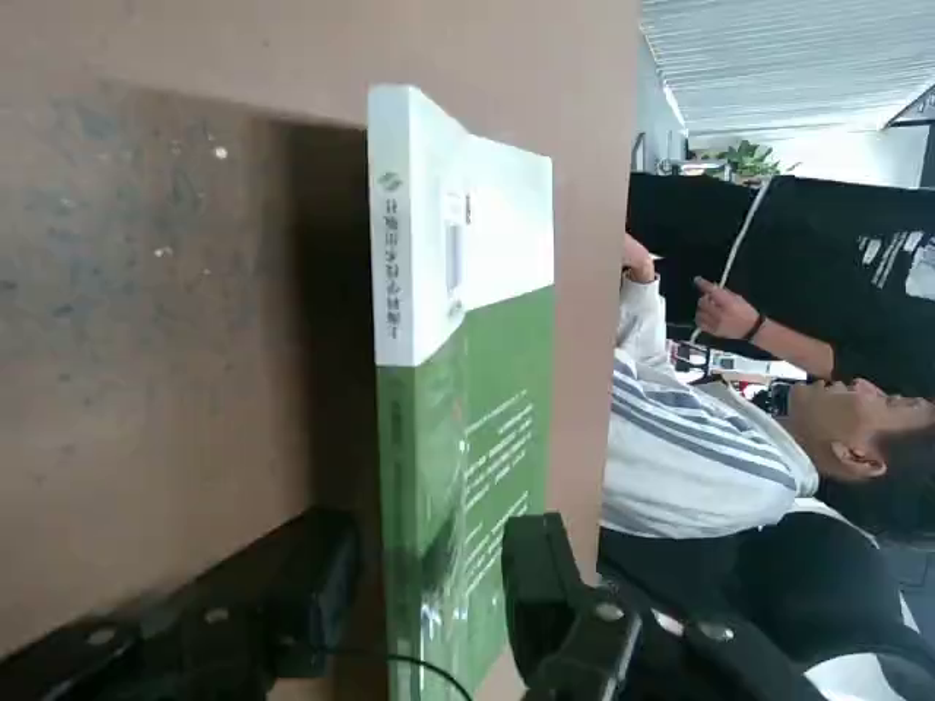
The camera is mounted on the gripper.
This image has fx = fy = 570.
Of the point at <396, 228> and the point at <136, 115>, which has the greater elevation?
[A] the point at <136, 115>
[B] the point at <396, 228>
B

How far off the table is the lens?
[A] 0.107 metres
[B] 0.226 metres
A

